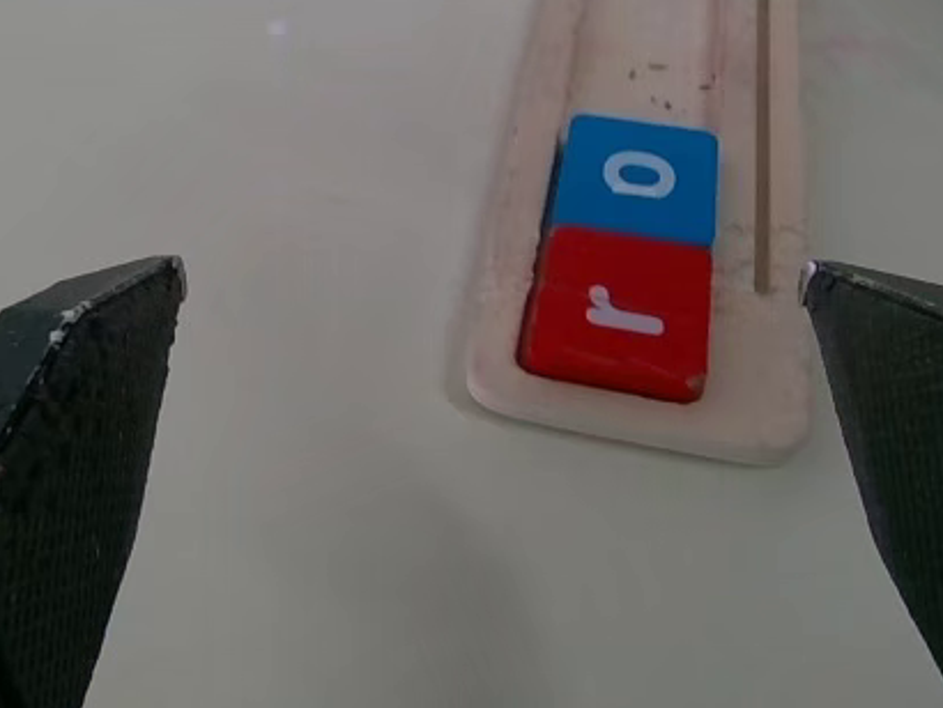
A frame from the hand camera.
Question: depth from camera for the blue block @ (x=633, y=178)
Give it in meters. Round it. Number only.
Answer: 0.18

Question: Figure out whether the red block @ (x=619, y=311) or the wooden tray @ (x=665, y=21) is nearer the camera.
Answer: red block

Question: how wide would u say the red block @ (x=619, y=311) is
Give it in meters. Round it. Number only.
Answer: 0.03

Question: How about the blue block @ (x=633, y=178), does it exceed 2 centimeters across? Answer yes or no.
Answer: Yes

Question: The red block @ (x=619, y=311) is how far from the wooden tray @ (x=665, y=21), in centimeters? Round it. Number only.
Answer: 9

